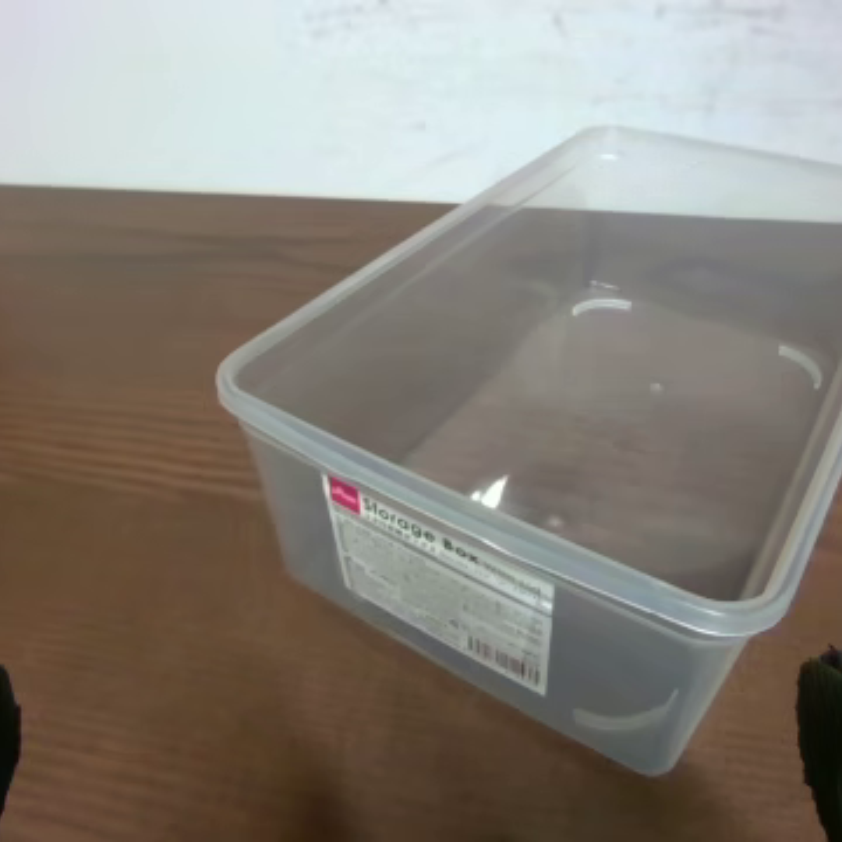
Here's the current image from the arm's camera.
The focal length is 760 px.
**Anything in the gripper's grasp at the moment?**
No, nothing held

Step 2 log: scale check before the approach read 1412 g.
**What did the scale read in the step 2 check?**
1412 g

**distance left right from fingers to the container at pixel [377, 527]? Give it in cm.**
left: 1.6

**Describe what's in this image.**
A clear plastic storage box with a white product label sits on a brown wood-grain surface in front of a whitish background, with dark gripper tips at the lower left and right edges.

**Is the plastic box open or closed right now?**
It's open, with no lid on.

